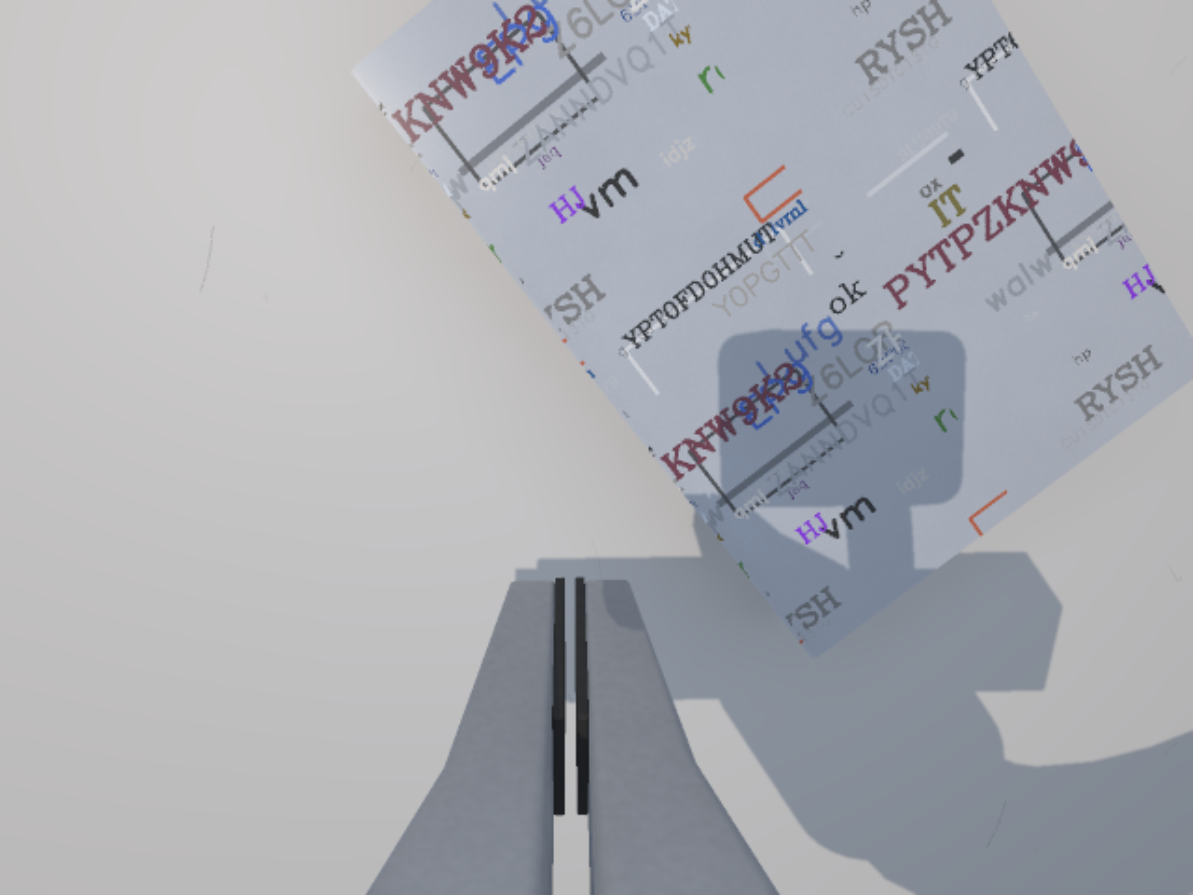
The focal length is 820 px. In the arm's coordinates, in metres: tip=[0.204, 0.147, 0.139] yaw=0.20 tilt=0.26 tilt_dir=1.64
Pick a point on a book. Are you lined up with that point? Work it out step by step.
Book: pixel (800, 261)
Spot straight below the gripper: (551, 418)
Gap right in the image ~ 0.058 m
Gap up in the image ~ 0.041 m
Image right, in the arm's axes = (cos(yaw), sin(yaw)) = (cos(0.20), sin(0.20)) = (0.980, 0.199)
Image up, in the arm's axes = (-sin(yaw), cos(yaw)) = (-0.199, 0.980)
Move = gap right * image right + gap up * image up = 0.058 * (0.980, 0.199) + 0.041 * (-0.199, 0.980) = (0.049, 0.052) m
Goal = tip + move = (0.204, 0.147) + (0.049, 0.052) = (0.253, 0.199) m
Length of the move = sqrt(0.049**2 + 0.052**2) = 0.071 m
Lined up (within 0.02 m)? 0.071 >= 0.02, so no
